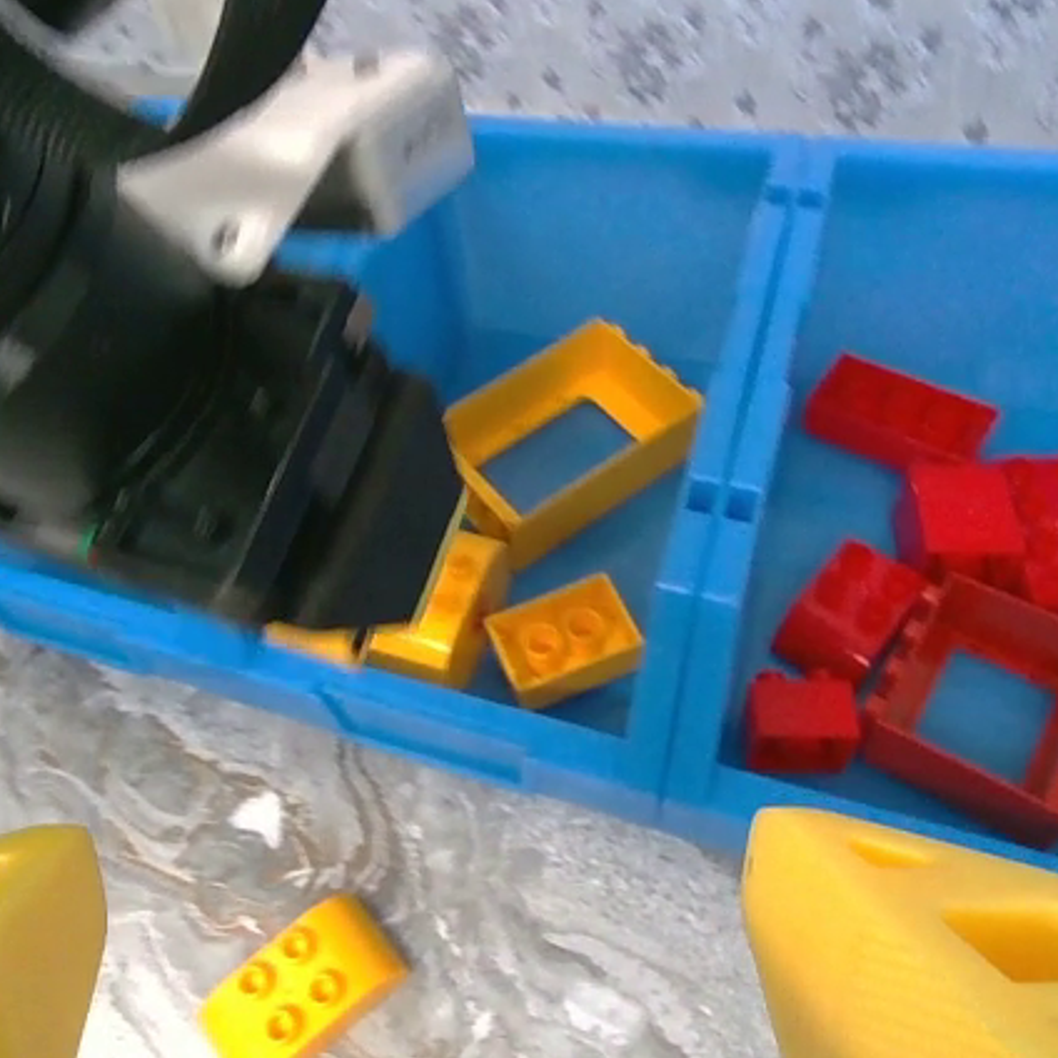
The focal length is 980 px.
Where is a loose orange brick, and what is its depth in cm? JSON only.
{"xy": [303, 981], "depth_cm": 29.9}
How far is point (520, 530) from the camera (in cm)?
37.6
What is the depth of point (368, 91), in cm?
19.6
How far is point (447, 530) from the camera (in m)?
0.217
